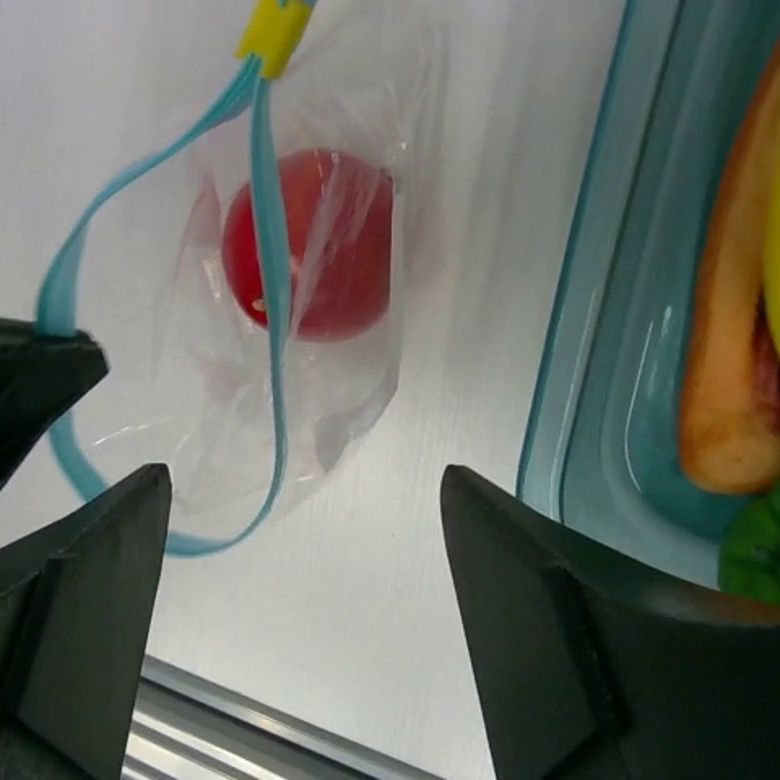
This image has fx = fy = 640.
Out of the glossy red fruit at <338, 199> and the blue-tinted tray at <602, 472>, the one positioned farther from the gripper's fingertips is the blue-tinted tray.
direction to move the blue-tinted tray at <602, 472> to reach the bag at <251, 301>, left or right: left
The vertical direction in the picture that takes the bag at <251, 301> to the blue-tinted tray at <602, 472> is down.
